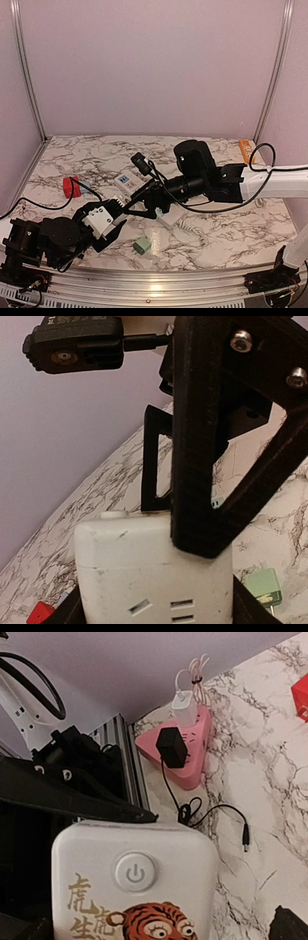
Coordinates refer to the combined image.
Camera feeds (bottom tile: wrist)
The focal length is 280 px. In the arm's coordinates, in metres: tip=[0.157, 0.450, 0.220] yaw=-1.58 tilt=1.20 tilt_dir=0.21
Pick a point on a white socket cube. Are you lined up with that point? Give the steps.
White socket cube: at (134, 900)
Where the gripper would land, going straight down: (159, 935)
Offset right in the image ~ 0.002 m
Offset up in the image ~ 0.008 m
Image right, in the arm's axes = (cos(yaw), sin(yaw)) = (cos(-1.58), sin(-1.58)) = (-0.009, -1.000)
Image up, in the arm's axes = (-sin(yaw), cos(yaw)) = (1.000, -0.009)
Move = offset right * image right + offset up * image up = 0.002 * (-0.009, -1.000) + 0.008 * (1.000, -0.009) = (0.008, -0.002) m
New position = tip + move = (0.157, 0.450) + (0.008, -0.002) = (0.165, 0.448) m
Length of the move = sqrt(0.008**2 + (-0.002)**2) = 0.008 m
Lined up (within 0.02 m)? 0.008 < 0.02, so yes
